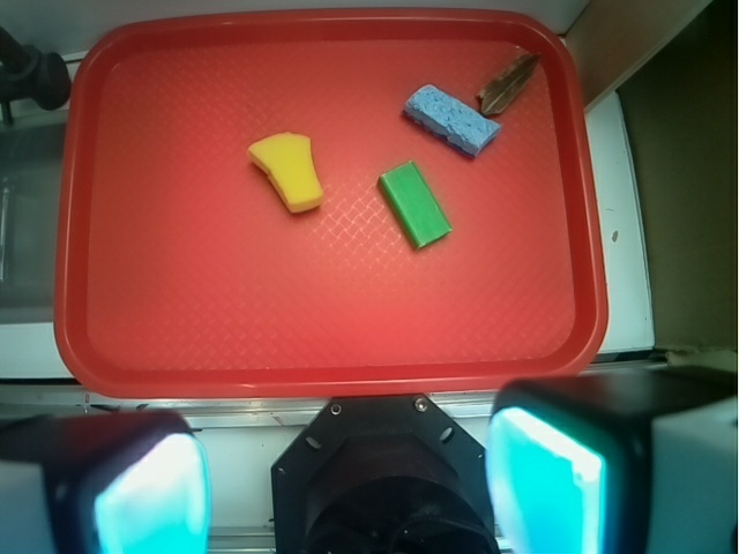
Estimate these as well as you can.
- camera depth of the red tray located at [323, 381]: 27.1 cm.
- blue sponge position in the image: [452, 119]
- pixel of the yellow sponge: [289, 170]
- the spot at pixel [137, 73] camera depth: 31.2 cm.
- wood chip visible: Yes.
